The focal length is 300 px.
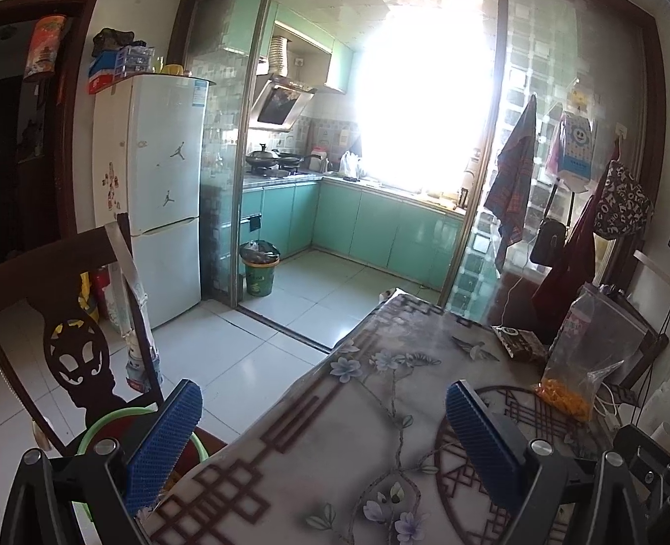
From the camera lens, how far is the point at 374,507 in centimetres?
29.3

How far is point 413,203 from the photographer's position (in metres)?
2.608

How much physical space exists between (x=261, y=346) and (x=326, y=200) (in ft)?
5.786

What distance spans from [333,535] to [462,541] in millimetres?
170

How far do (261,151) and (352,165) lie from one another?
100.7cm

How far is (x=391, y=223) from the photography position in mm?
2757

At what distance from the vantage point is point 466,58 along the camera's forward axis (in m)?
2.256

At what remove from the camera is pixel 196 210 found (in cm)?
166.3

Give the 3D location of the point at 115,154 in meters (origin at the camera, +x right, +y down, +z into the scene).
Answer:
(-1.135, -0.652, 1.189)

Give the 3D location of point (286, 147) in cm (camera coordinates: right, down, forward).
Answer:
(-51.1, -136.5, 306.6)

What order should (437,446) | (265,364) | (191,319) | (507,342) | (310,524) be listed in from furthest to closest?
(191,319) > (265,364) > (507,342) > (437,446) > (310,524)

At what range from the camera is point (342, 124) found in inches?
124.56

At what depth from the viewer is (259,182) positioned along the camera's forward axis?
84.85 inches

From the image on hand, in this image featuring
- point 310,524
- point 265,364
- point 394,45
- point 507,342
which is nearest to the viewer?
point 310,524

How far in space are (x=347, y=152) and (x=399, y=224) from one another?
0.979 m

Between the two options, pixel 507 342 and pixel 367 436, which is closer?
pixel 367 436

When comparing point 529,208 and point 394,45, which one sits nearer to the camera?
point 529,208

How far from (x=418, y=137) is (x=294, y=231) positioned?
63.39 inches

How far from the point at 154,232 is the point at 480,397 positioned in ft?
5.394

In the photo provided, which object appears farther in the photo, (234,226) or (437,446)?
(234,226)

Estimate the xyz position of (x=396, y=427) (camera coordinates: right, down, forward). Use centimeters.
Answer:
(9.8, 23.9, 42.2)

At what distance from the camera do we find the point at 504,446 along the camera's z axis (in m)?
0.069

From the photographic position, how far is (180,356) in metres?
1.462
